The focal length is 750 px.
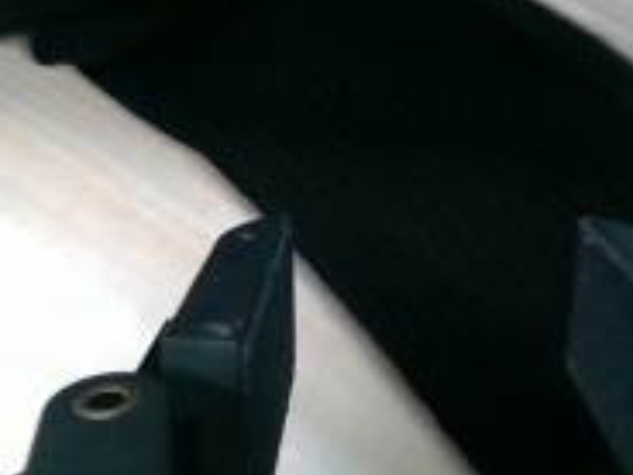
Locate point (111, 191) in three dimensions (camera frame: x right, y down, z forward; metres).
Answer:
(-0.042, -0.010, 0.158)

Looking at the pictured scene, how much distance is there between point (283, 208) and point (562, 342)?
5.7cm

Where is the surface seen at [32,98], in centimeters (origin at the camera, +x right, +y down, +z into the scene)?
(-6.1, -3.0, 16.6)

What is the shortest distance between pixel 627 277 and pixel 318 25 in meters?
0.10

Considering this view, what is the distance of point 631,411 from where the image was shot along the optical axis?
8.2cm

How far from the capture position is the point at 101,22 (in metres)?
0.16

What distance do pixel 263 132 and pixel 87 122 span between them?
40mm

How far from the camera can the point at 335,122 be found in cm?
14.7

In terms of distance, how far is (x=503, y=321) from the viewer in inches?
4.99

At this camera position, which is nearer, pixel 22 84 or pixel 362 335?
pixel 362 335

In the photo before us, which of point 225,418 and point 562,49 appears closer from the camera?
point 225,418

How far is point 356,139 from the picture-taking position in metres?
0.15

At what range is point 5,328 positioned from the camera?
0.15 metres

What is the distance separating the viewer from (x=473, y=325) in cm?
12.9

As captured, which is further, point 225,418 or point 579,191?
point 579,191

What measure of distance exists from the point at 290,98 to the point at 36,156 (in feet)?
0.18

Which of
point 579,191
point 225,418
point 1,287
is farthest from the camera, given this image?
point 1,287

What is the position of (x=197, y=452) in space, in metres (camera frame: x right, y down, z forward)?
(-0.011, 0.020, 0.072)

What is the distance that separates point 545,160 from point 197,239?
0.07 meters

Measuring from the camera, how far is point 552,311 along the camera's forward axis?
0.13 meters

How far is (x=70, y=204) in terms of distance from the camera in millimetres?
159

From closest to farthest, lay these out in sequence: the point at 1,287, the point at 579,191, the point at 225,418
the point at 225,418, the point at 579,191, the point at 1,287

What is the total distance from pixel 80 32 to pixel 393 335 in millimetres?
92
